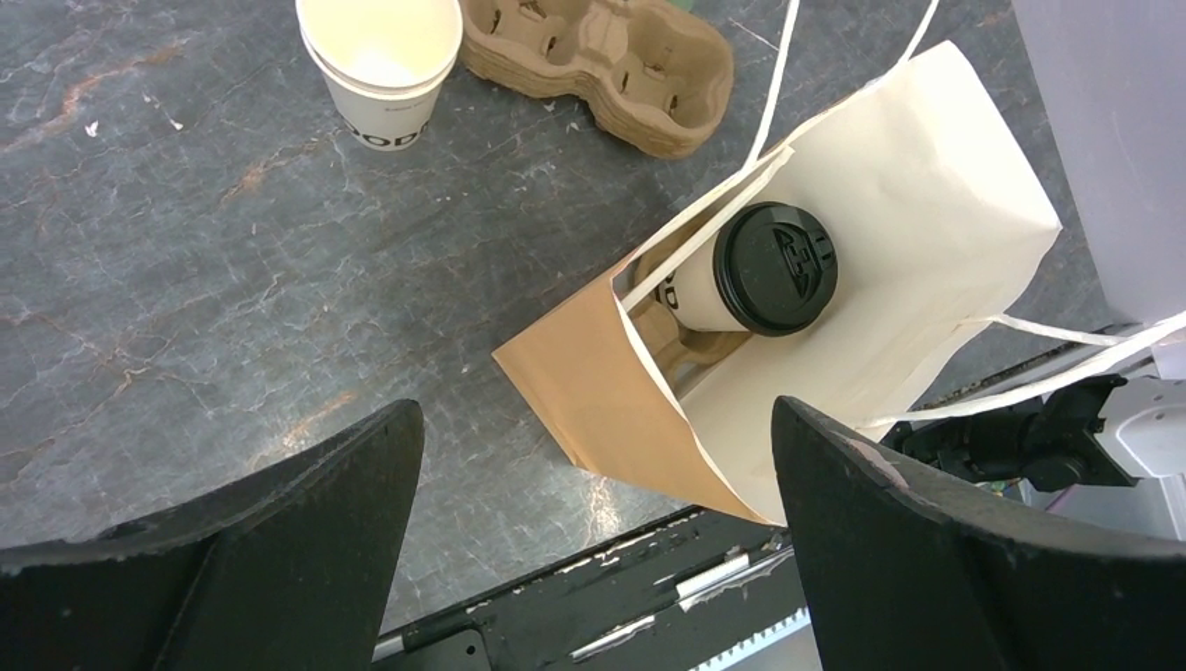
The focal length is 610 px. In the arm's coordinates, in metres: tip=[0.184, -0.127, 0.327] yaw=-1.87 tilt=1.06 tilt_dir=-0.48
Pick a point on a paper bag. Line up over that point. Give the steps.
Paper bag: at (904, 167)
Where the gripper would land: (464, 425)
Gap right in the image ≈ 0.208 m
Gap up in the image ≈ 0.136 m
Image right, in the arm's axes = (cos(yaw), sin(yaw)) = (cos(-1.87), sin(-1.87)) = (-0.295, -0.956)
Image up, in the arm's axes = (-sin(yaw), cos(yaw)) = (0.956, -0.295)
Move = gap right × image right + gap up × image up = 0.208 × (-0.295, -0.956) + 0.136 × (0.956, -0.295) = (0.069, -0.239) m
Goal = tip + move = (0.184, -0.127) + (0.069, -0.239) = (0.253, -0.366) m
Distance to move = √(0.069² + (-0.239)²) = 0.249 m
Lined up already (within 0.02 m)? 0.249 ≥ 0.02, so no
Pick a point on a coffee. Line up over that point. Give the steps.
Coffee: at (755, 280)
Where the gripper would land: (464, 425)
Gap right in the image ≈ 0.165 m
Gap up in the image ≈ 0.090 m
Image right, in the arm's axes = (cos(yaw), sin(yaw)) = (cos(-1.87), sin(-1.87)) = (-0.295, -0.956)
Image up, in the arm's axes = (-sin(yaw), cos(yaw)) = (0.956, -0.295)
Move = gap right × image right + gap up × image up = 0.165 × (-0.295, -0.956) + 0.090 × (0.956, -0.295) = (0.037, -0.184) m
Goal = tip + move = (0.184, -0.127) + (0.037, -0.184) = (0.221, -0.311) m
Distance to move = √(0.037² + (-0.184)²) = 0.188 m
Lined up already (within 0.02 m)? 0.188 ≥ 0.02, so no
